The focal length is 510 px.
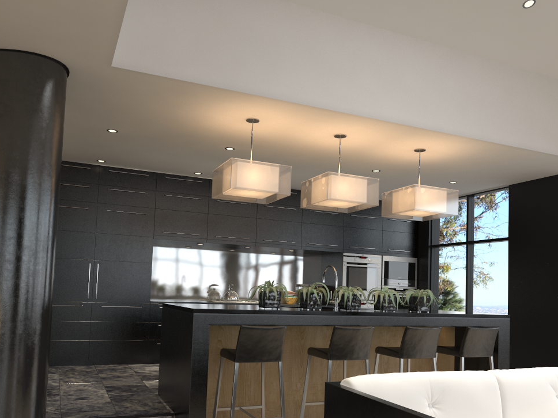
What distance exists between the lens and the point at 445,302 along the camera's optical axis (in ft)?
25.5

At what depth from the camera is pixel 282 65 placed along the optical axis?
4204 millimetres

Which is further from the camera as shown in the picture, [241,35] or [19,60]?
[241,35]

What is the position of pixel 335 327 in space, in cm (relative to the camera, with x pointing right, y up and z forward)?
(44, -93, 394)

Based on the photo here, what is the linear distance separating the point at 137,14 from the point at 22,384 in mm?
2660

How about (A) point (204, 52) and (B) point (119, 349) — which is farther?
(B) point (119, 349)

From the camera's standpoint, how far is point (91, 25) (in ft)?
10.2

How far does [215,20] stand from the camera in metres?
4.02

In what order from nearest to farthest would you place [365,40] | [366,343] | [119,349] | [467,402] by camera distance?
[467,402] → [366,343] → [365,40] → [119,349]

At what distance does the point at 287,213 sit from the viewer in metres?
7.48

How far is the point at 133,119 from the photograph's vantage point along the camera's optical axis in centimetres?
475

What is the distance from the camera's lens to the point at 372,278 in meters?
7.92

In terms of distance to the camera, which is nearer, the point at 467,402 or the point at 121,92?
the point at 467,402

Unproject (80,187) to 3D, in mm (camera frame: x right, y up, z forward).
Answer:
(-2461, 257, 6377)

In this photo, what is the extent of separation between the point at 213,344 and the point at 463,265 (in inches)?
184

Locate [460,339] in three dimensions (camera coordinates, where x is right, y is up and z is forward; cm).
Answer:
(189, -136, 519)

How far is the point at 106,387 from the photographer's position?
190 inches

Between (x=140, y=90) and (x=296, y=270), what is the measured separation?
473 centimetres

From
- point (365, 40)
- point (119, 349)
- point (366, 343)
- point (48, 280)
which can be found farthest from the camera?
point (119, 349)

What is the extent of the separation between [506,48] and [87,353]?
18.7 ft

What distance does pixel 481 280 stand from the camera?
7.17 metres

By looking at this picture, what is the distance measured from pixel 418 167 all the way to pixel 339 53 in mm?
2151

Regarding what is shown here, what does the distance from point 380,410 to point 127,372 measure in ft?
14.2
